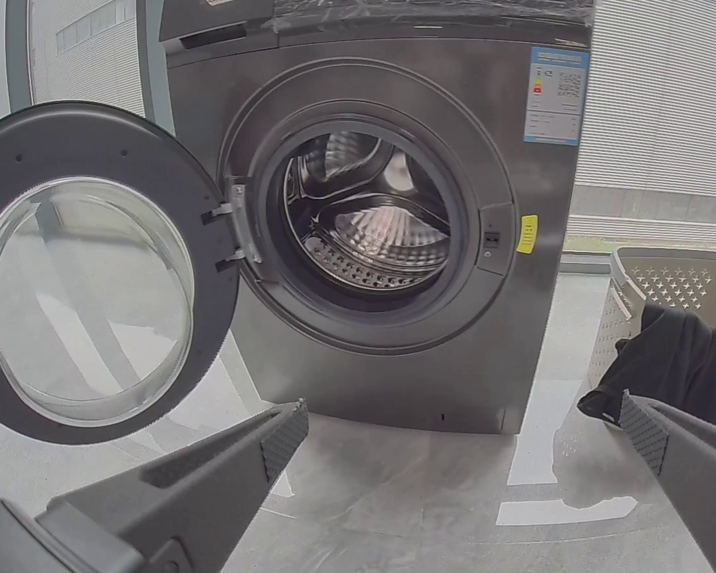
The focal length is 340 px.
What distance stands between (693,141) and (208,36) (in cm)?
147.2

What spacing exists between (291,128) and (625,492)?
2.790 ft

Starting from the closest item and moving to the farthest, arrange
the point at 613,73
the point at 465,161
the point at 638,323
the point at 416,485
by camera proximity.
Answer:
the point at 465,161 < the point at 638,323 < the point at 416,485 < the point at 613,73

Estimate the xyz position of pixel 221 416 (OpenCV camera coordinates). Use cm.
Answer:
(-33.7, 31.2, 81.0)

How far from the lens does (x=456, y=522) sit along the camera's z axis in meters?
0.530

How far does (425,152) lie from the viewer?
380 mm

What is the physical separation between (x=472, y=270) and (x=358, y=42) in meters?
0.331

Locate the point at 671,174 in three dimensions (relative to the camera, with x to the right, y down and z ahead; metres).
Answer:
(1.140, -0.396, 0.840)

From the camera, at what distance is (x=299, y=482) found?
25.67 inches

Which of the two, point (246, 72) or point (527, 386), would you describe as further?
point (527, 386)

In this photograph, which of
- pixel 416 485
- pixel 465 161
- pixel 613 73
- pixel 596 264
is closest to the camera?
pixel 465 161

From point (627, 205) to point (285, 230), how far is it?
1207 mm

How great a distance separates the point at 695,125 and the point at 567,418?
3.762 feet

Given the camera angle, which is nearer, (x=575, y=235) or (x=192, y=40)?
(x=192, y=40)

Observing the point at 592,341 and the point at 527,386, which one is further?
the point at 592,341

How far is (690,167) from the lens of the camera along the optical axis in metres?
0.794

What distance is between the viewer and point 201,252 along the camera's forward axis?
491mm

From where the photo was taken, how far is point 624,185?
934 mm

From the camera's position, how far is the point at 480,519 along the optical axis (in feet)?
1.717

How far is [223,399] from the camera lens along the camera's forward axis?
0.852 metres

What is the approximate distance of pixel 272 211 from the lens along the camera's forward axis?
1.756ft

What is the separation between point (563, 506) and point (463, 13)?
788 mm

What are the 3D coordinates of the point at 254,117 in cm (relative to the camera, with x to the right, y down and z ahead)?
(-15.1, -22.1, 43.1)
